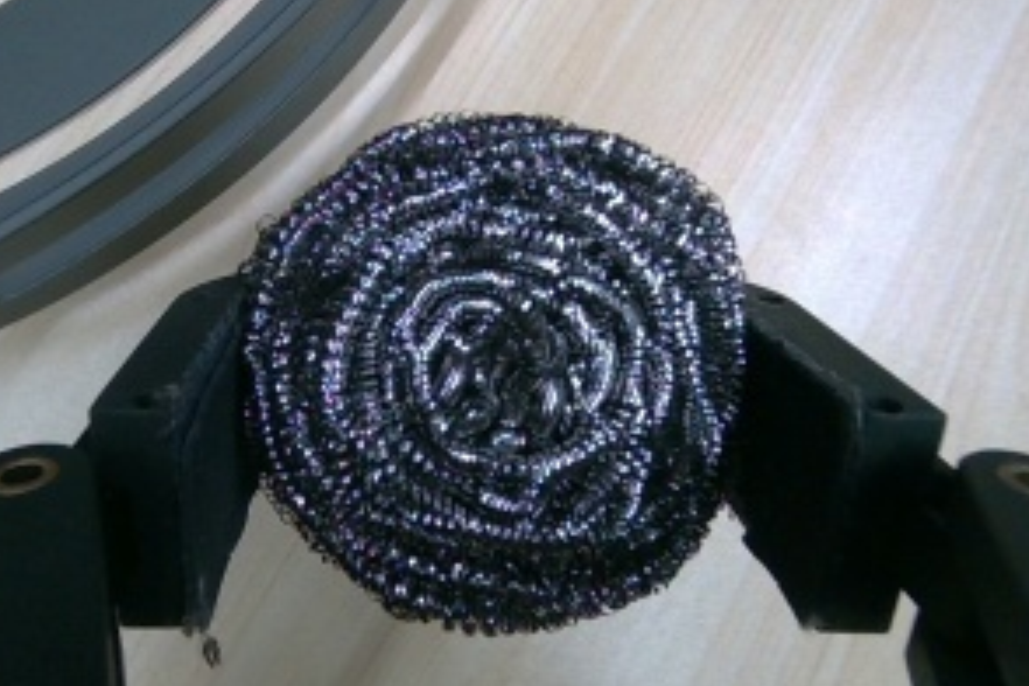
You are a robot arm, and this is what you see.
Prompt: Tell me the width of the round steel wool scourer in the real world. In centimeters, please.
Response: 5.4 cm

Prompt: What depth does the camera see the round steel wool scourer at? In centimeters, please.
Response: 8.1 cm

